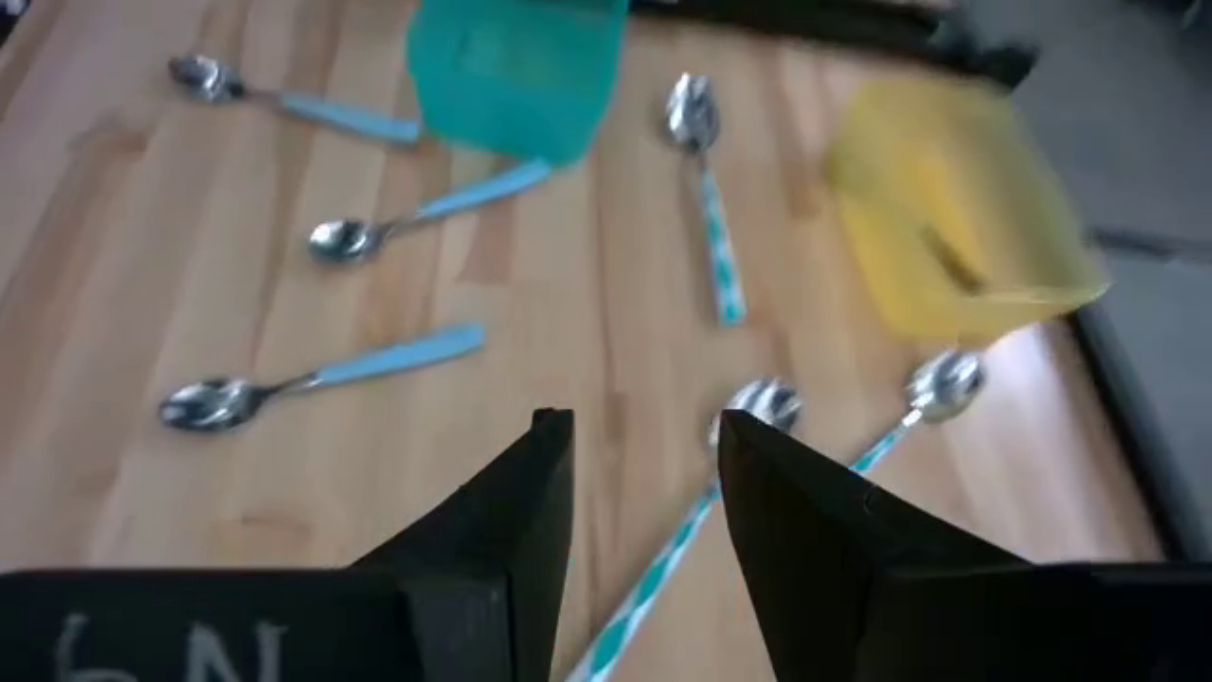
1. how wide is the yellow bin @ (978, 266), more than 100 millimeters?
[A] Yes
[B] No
[A] Yes
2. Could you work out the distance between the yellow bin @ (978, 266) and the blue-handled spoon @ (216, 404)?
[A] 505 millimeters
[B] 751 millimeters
[A] 505 millimeters
